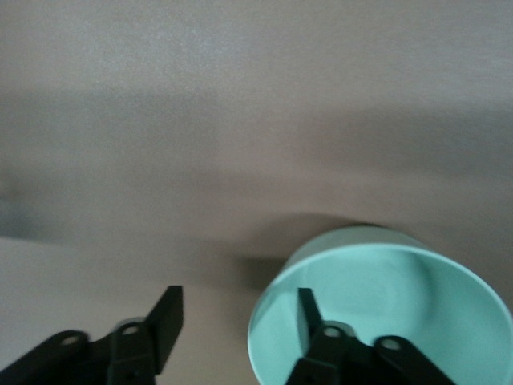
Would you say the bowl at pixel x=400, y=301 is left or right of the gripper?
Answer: Hmm, right.
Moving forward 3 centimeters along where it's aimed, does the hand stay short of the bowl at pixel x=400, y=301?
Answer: No.
